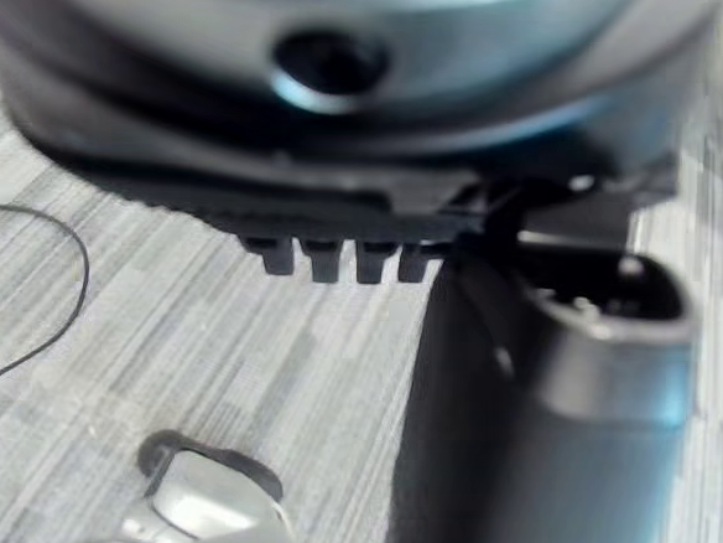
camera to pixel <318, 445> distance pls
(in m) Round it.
0.56 m.

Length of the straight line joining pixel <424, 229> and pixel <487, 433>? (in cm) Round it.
3 cm.

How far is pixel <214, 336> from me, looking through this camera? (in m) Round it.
0.57 m.

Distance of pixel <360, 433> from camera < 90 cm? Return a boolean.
True

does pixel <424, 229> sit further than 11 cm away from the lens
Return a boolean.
False

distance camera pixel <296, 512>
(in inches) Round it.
21 in.

